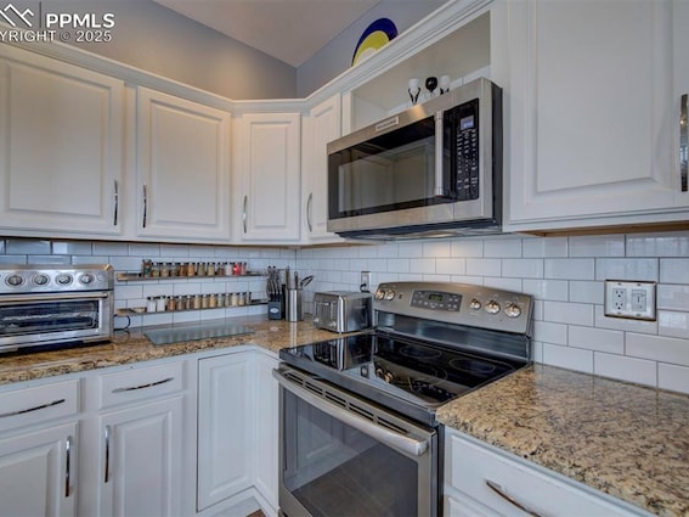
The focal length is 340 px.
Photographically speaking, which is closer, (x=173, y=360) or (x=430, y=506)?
(x=430, y=506)

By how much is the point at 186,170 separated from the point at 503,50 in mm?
1619

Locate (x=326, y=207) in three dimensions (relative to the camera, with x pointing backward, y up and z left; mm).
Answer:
(-1835, 276, 97)

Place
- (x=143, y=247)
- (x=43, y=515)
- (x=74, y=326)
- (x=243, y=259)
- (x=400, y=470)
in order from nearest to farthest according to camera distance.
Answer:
(x=400, y=470) < (x=43, y=515) < (x=74, y=326) < (x=143, y=247) < (x=243, y=259)

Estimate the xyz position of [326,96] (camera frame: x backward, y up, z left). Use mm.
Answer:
(-1848, 881, 97)

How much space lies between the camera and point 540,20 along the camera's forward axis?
0.97m

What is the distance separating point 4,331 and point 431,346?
1.76 m

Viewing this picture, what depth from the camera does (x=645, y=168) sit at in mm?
777

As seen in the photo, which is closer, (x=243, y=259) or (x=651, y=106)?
(x=651, y=106)

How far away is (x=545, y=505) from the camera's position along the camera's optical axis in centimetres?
68

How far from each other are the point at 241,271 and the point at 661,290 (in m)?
2.15

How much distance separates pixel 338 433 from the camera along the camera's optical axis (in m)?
1.17

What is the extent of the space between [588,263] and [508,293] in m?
0.28

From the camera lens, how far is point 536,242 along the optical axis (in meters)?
1.27

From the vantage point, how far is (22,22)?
169cm

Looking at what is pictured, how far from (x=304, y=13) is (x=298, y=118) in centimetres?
72

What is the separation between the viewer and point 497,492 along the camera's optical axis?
2.45ft

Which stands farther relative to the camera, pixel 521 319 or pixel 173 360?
pixel 173 360

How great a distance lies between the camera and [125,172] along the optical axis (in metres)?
1.71

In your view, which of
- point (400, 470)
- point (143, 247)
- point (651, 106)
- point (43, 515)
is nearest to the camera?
point (651, 106)

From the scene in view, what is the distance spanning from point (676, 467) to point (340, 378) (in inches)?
32.5

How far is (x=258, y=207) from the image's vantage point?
2.08m

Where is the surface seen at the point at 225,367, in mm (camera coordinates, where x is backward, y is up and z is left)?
(-1645, -528, 572)
